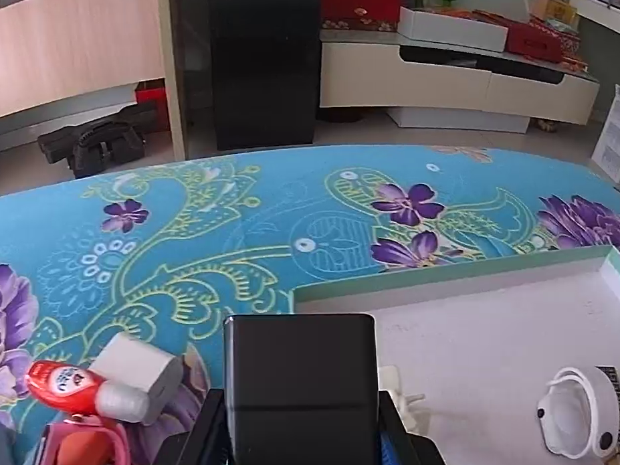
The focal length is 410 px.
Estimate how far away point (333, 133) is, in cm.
134.6
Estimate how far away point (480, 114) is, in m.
1.384
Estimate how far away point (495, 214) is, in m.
0.343
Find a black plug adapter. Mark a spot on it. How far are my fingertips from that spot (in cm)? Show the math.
Where the fingertips would meet: pixel (293, 399), depth ≈ 13.1 cm
Black plug adapter: pixel (303, 381), depth ≈ 10.5 cm
Forward = object depth - fingertip depth = 10.5 - 13.1 = -2.6 cm
Right of the fingertips ≈ 0.3 cm
Down from the fingertips ≈ -1.2 cm
Straight-line distance = √(forward² + right² + down²) = √((-2.6)² + 0.3² + (-1.2)²) = 2.9 cm
